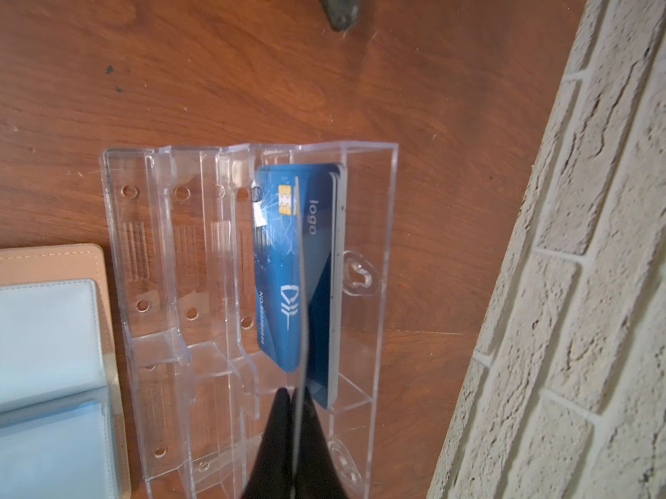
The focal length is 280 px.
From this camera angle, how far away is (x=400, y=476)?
1.145 feet

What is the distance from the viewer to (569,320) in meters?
0.305

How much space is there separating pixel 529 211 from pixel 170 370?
37.5 centimetres

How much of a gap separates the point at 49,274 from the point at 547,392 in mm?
414

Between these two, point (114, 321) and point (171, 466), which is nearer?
point (114, 321)

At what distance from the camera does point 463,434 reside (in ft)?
1.200

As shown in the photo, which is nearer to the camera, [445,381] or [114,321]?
[114,321]

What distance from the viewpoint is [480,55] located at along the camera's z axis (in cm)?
26.0

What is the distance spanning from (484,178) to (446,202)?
0.058 m

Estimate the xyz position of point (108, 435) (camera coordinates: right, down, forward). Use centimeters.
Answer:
(-12.2, 9.4, 13.7)

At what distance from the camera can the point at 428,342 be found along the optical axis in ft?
1.035

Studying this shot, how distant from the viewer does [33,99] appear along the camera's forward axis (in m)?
0.107

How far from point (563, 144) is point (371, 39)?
0.245m

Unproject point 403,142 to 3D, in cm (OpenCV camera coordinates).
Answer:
(5.4, -8.0, 23.2)

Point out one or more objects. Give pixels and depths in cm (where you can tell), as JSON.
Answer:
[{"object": "clear plastic rack", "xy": [150, 268]}, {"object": "brick wall", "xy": [579, 259], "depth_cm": 30.5}]

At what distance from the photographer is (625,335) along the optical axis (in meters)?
0.276

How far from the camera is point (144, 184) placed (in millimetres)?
138

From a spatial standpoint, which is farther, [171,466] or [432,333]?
[432,333]
